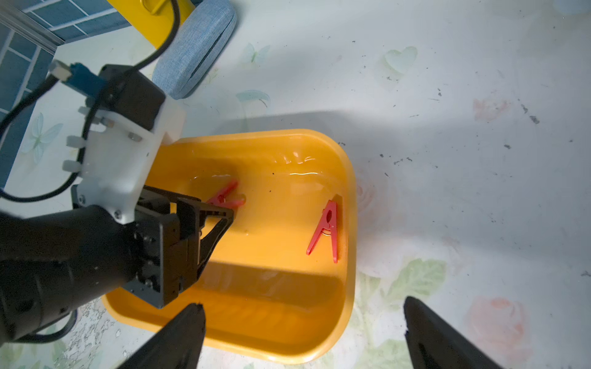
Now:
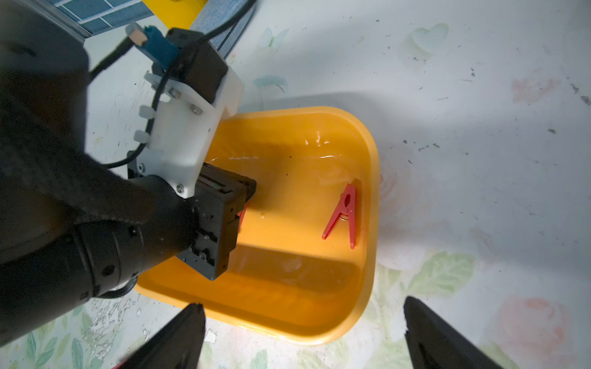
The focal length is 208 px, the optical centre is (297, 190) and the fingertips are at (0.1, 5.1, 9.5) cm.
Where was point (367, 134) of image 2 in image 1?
[344, 154]
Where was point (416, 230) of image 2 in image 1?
[393, 238]
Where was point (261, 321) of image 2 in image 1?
[247, 342]
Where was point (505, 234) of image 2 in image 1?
[471, 240]
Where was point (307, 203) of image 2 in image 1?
[290, 219]
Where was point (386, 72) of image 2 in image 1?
[363, 90]
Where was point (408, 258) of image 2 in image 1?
[387, 265]
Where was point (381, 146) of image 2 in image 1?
[359, 161]
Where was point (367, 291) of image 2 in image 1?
[350, 303]
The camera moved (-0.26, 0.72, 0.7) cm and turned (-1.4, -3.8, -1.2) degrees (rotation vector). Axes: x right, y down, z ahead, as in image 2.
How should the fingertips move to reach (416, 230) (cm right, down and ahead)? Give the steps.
Same point in image 1: (393, 238)
Lens distortion: small
With the camera's turn undone = (393, 238) rotated by (1.4, 3.8, 1.2) degrees = (409, 236)
Shift in x = 409 - 416 = -7 px, too small to triangulate
Estimated depth ≈ 18.9 cm
Right of the camera ≈ 10.8 cm
Down from the camera ≈ 3.3 cm
Offset = (right, down, depth) - fingertips = (10.8, 3.3, 18.9) - (0.1, 5.1, 9.5) = (10.7, -1.8, 9.4) cm
Is that point where the fingertips would close? no
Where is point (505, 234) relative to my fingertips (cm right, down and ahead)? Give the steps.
Same point in image 1: (471, 240)
Lens distortion: small
With the camera's turn undone = (471, 240) rotated by (1.4, 3.8, 1.2) degrees = (494, 241)
Shift in x = 494 - 505 = -11 px
Pixels from centre = 494 - 297 = 197 px
Depth = (focal length × move right - pixels from centre × move ahead) / shift = (208 × (-0.26) - 197 × 0.7) / (-11) = (-54.08 - 137.9) / (-11) = -191.98 / (-11) = 17.5 cm
Right of the camera ≈ 17.5 cm
Down from the camera ≈ 3.4 cm
Offset = (right, down, depth) - fingertips = (17.5, 3.4, 17.5) - (0.1, 5.1, 9.5) = (17.4, -1.7, 8.0) cm
Is that point where the fingertips would close? no
